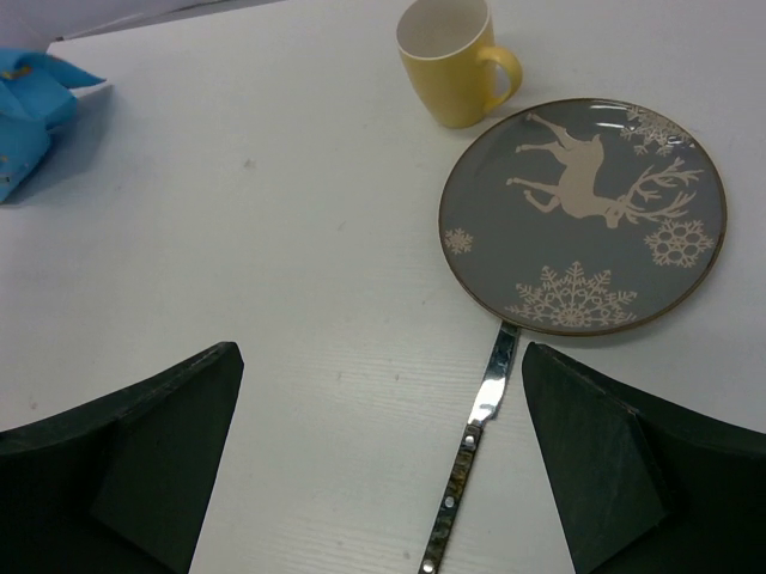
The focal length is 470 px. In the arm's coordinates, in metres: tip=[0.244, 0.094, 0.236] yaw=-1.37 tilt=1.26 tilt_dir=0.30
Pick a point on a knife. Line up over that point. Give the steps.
Knife: at (468, 457)
Going straight down, the gripper lands at: (480, 424)
Offset right in the picture ≈ -0.010 m
Offset up in the picture ≈ -0.024 m
Picture right, in the arm's axes = (cos(yaw), sin(yaw)) = (cos(-1.37), sin(-1.37)) = (0.199, -0.980)
Picture up, in the arm's axes = (-sin(yaw), cos(yaw)) = (0.980, 0.199)
Move = offset right * picture right + offset up * picture up = -0.010 * (0.199, -0.980) + (-0.024) * (0.980, 0.199) = (-0.026, 0.005) m
New position = tip + move = (0.244, 0.094) + (-0.026, 0.005) = (0.218, 0.099) m
Length of the move = sqrt((-0.026)^2 + 0.005^2) = 0.026 m
Lined up before moving (within 0.02 m)? 0.026 >= 0.02, so no
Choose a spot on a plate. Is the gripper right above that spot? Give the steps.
Plate: at (583, 213)
Going straight down, the gripper lands at: (480, 424)
Offset right in the picture ≈ 0.098 m
Offset up in the picture ≈ 0.160 m
Picture right, in the arm's axes = (cos(yaw), sin(yaw)) = (cos(-1.37), sin(-1.37)) = (0.199, -0.980)
Picture up, in the arm's axes = (-sin(yaw), cos(yaw)) = (0.980, 0.199)
Move = offset right * picture right + offset up * picture up = 0.098 * (0.199, -0.980) + 0.160 * (0.980, 0.199) = (0.176, -0.064) m
New position = tip + move = (0.244, 0.094) + (0.176, -0.064) = (0.420, 0.030) m
Length of the move = sqrt(0.176^2 + (-0.064)^2) = 0.187 m
Lined up (within 0.02 m)? 0.187 >= 0.02, so no
